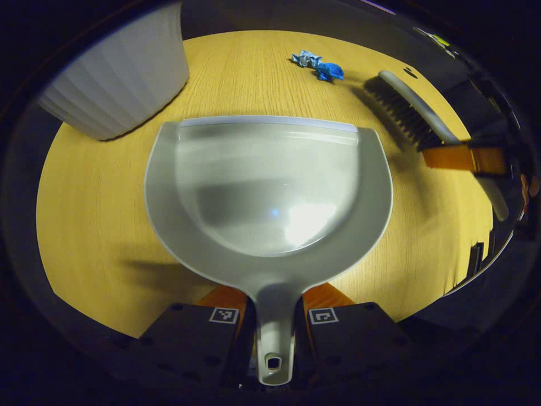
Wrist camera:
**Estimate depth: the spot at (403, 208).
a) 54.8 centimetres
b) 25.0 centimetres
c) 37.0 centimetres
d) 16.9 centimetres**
d

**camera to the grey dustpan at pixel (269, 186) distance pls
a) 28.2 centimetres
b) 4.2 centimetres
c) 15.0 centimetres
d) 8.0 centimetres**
c

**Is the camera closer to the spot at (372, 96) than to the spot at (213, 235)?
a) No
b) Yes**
a

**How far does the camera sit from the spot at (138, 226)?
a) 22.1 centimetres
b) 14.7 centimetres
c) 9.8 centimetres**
b

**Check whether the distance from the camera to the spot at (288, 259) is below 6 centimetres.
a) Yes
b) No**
b

